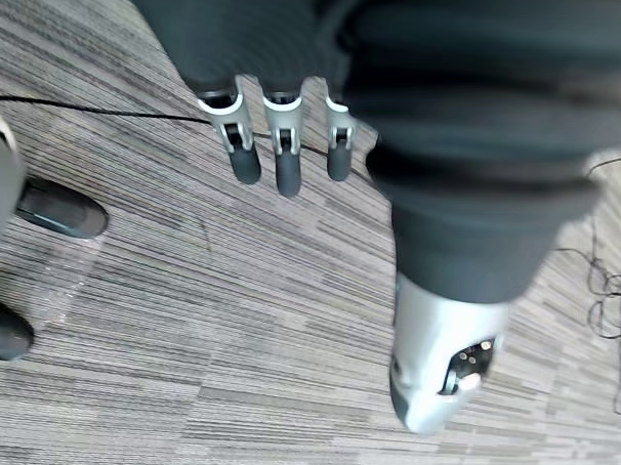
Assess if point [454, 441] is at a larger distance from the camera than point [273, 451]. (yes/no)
yes
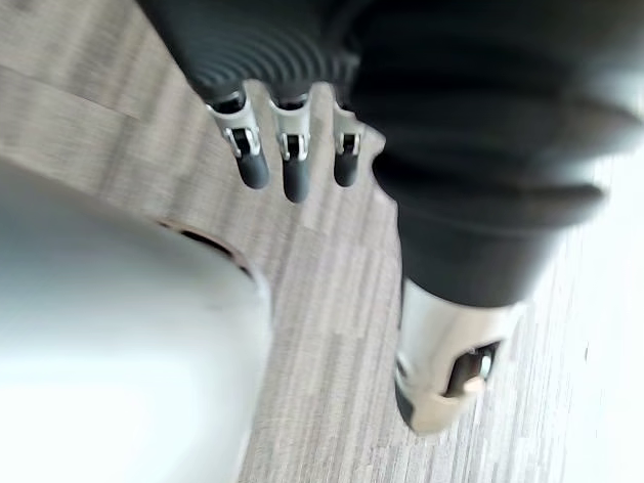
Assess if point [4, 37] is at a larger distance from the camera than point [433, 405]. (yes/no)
yes
